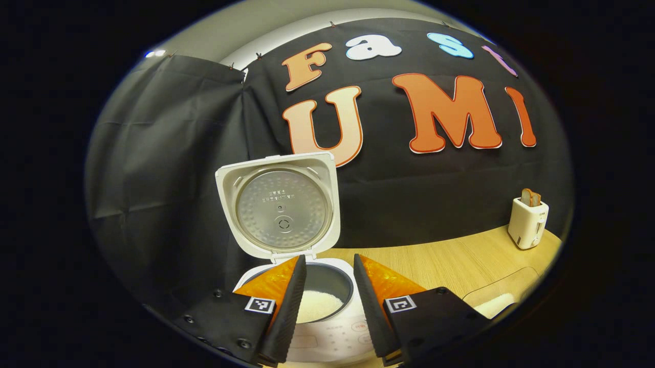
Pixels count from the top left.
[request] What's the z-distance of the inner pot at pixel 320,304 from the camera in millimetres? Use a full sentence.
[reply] The estimated depth of the inner pot at pixel 320,304 from the camera is 285 millimeters.
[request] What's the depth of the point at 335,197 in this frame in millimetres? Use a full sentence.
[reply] The point at 335,197 appears at a camera distance of 327 millimeters.
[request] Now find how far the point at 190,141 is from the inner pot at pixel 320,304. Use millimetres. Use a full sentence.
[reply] The inner pot at pixel 320,304 and the point at 190,141 are 829 millimeters apart.
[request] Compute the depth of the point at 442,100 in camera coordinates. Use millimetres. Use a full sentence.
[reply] Looking through the camera, the point at 442,100 is about 344 millimeters away.
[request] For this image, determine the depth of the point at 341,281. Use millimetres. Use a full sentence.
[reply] The camera sees the point at 341,281 at a depth of 273 millimeters.
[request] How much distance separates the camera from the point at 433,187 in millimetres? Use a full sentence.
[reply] From the lens, the point at 433,187 is about 445 millimeters away.
